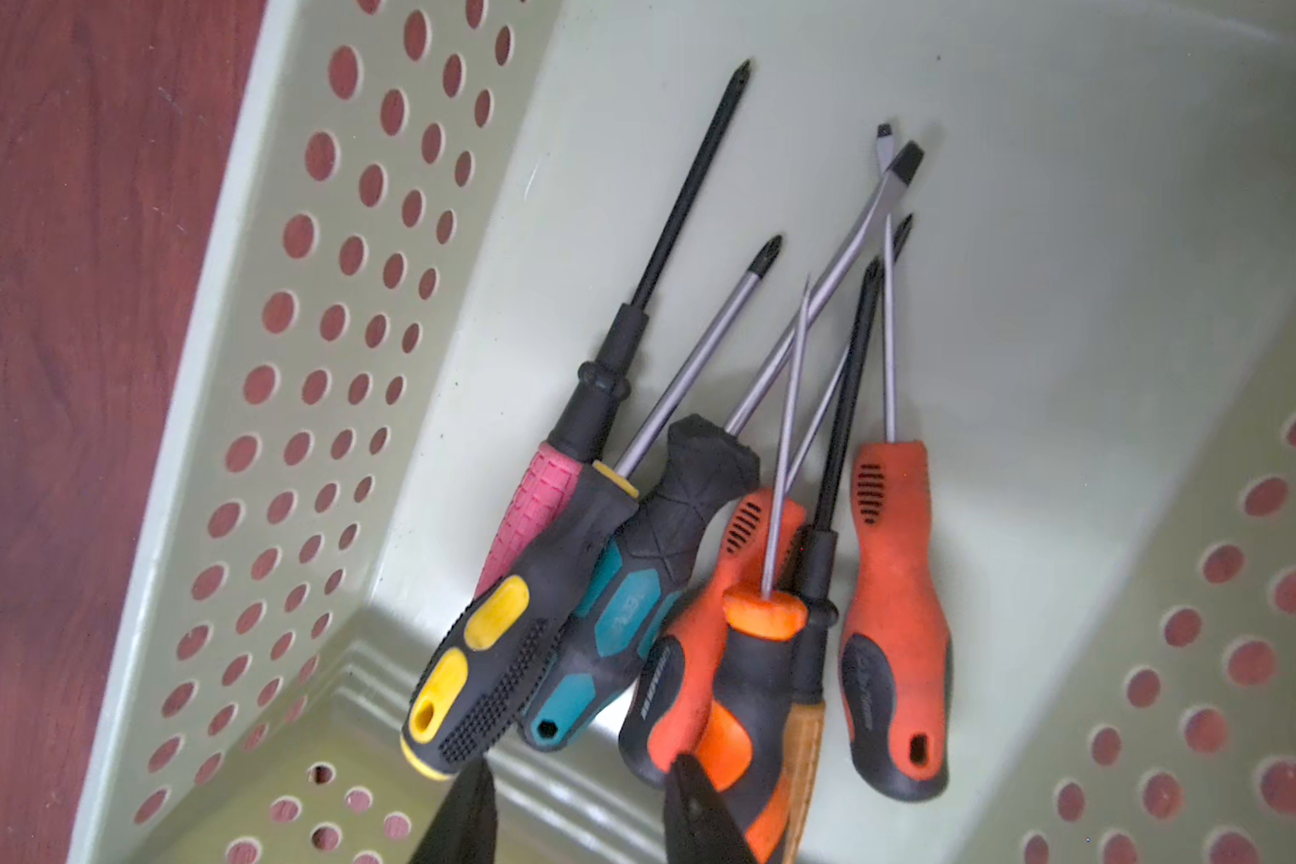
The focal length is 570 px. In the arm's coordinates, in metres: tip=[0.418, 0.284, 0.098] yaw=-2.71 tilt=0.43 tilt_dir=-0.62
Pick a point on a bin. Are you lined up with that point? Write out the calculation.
Bin: at (290, 530)
Spot straight below the gripper: (643, 650)
Offset right in the picture ≈ -0.090 m
Offset up in the picture ≈ 0.030 m
Picture right, in the arm's axes = (cos(yaw), sin(yaw)) = (cos(-2.71), sin(-2.71)) = (-0.908, -0.418)
Picture up, in the arm's axes = (-sin(yaw), cos(yaw)) = (0.418, -0.908)
Move = offset right × picture right + offset up × picture up = -0.090 × (-0.908, -0.418) + 0.030 × (0.418, -0.908) = (0.094, 0.010) m
Goal = tip + move = (0.418, 0.284) + (0.094, 0.010) = (0.512, 0.294) m
Length of the move = √(0.094² + 0.010²) = 0.095 m
Lined up (within 0.02 m)? 0.095 ≥ 0.02, so no
